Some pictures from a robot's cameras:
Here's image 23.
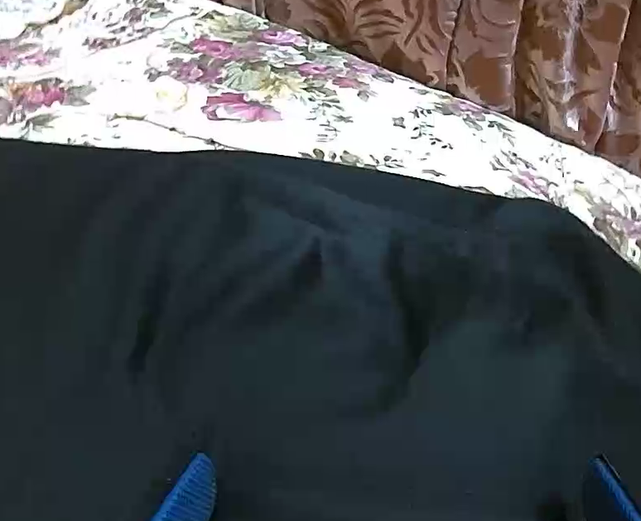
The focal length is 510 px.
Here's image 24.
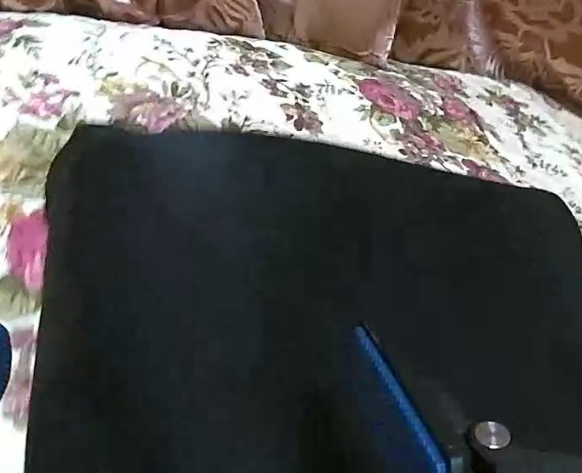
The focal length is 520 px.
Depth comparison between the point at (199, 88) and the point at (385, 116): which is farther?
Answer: The point at (385, 116) is farther.
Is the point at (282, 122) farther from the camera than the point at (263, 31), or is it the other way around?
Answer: That's the point at (263, 31).
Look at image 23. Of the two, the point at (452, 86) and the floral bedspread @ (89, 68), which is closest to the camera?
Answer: The floral bedspread @ (89, 68) is nearer.
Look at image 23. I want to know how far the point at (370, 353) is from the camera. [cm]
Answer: It's 15.2 centimetres away.
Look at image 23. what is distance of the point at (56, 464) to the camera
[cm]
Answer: I'd estimate 10.9 centimetres.
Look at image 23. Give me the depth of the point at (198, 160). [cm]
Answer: It's roughly 20.4 centimetres from the lens.
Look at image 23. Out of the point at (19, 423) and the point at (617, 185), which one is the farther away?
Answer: I'd go with the point at (617, 185).
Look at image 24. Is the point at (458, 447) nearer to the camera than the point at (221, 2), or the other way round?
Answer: It's the point at (458, 447).
